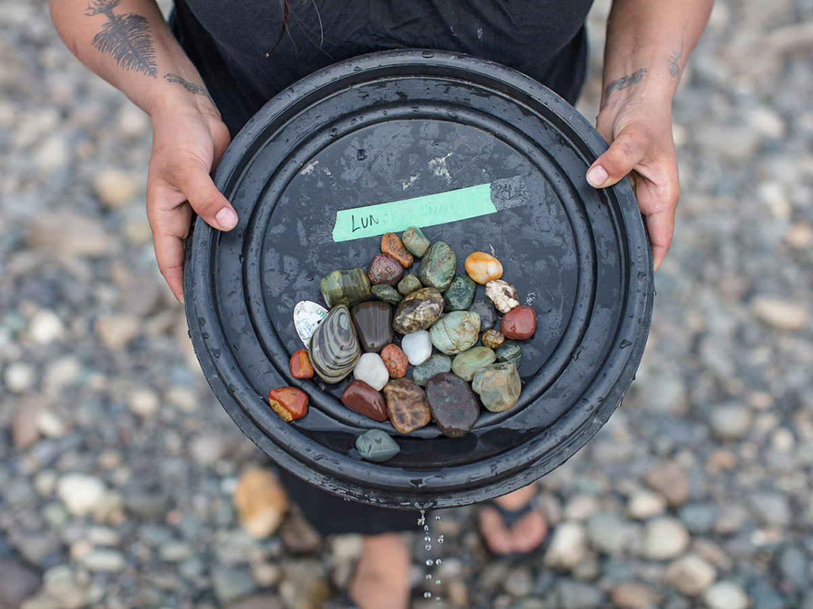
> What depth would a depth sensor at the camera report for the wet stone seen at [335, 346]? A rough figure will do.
About 587 millimetres from the camera.
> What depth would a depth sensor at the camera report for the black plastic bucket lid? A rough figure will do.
About 635 millimetres from the camera.
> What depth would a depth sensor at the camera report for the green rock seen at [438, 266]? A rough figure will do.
About 615 millimetres from the camera.
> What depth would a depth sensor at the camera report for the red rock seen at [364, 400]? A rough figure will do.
About 596 millimetres from the camera.
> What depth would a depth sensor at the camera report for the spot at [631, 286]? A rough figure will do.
About 593 millimetres from the camera.
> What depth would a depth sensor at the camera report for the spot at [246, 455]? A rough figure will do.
About 922 millimetres from the camera.
